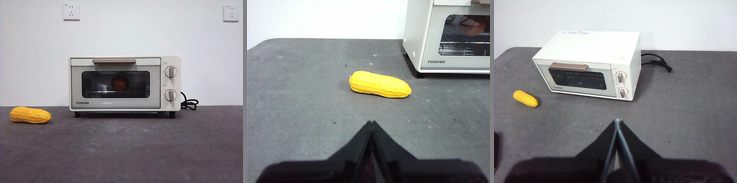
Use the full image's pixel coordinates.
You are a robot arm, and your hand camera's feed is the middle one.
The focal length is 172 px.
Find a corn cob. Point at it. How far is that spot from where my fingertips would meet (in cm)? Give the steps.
Where the fingertips would meet: pixel (372, 133), depth ≈ 12.3 cm
Corn cob: pixel (379, 84), depth ≈ 35.6 cm
Ahead = object depth - fingertip depth = 35.6 - 12.3 = 23.3 cm
Right of the fingertips ≈ 1.6 cm
Down from the fingertips ≈ -4.5 cm
Total distance = sqrt(ahead^2 + right^2 + down^2) = sqrt(23.3^2 + 1.6^2 + (-4.5)^2) = 23.8 cm
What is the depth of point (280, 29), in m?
0.693
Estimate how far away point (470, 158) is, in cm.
24.8
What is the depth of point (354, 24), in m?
0.708
